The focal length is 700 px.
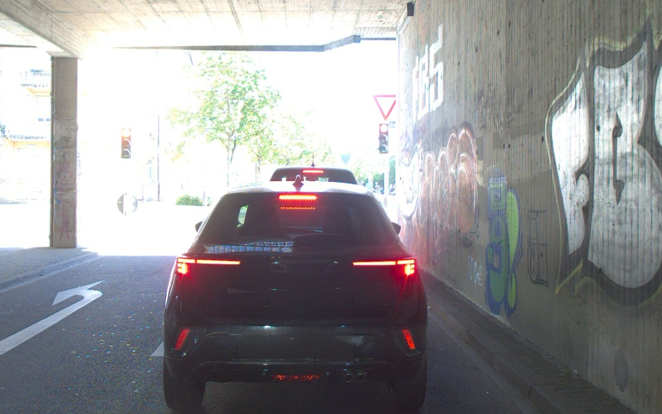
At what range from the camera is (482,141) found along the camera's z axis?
28.1 ft

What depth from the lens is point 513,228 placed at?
24.0 ft

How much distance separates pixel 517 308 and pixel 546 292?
0.90 metres

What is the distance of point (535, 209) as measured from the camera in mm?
6663

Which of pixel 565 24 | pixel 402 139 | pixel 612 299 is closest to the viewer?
pixel 612 299

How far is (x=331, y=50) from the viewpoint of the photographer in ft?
56.5

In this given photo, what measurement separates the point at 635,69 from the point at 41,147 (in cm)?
4755

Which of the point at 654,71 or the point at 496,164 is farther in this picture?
the point at 496,164

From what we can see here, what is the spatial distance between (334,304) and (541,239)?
9.73 feet

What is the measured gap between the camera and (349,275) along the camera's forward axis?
14.3ft

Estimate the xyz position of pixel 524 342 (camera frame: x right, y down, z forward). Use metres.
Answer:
(1.80, 1.20, 6.54)

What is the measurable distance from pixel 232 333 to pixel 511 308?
385 cm

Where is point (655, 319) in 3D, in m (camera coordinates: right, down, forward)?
(2.05, 0.68, 4.44)

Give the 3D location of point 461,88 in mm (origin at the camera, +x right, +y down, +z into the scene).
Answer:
(1811, -1572, 9653)

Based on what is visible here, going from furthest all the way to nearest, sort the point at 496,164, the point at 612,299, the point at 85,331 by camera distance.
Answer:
the point at 496,164
the point at 85,331
the point at 612,299

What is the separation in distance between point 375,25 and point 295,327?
12093 millimetres

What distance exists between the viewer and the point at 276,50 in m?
17.5

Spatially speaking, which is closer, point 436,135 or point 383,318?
point 383,318

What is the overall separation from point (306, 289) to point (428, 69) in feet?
27.8

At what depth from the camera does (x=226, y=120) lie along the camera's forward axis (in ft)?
178

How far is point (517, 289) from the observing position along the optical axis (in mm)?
7193

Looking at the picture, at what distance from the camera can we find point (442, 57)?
35.9ft

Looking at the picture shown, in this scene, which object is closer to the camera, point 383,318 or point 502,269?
point 383,318
